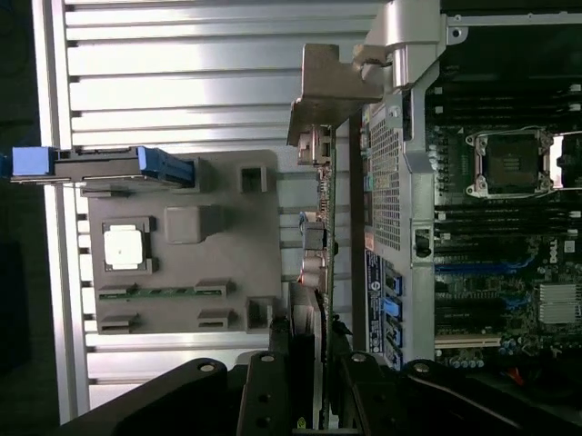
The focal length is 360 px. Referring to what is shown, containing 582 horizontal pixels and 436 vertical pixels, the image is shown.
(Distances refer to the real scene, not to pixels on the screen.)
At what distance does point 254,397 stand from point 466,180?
1.262ft

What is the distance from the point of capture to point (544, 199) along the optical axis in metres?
0.397

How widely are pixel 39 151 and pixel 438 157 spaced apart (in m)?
0.373

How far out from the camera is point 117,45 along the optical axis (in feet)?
1.346

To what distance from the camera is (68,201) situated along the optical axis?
418mm

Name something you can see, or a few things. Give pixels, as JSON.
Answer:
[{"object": "gpu", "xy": [326, 213]}]

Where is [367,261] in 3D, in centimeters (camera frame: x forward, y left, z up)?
(40.5, -8.8, -4.4)

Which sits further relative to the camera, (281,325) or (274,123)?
(274,123)

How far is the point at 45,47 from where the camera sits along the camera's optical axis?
1.345 feet

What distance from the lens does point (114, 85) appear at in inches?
16.23

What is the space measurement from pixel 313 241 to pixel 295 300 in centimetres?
2.5

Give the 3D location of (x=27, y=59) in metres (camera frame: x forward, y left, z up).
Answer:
(1.213, 0.899, 0.558)

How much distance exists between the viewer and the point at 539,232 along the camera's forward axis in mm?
398

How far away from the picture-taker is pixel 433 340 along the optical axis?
0.254 meters

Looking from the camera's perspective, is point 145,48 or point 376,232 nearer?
point 376,232

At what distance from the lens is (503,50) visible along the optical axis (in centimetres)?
29.8

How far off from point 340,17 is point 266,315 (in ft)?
1.135

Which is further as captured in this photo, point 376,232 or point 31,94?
point 31,94
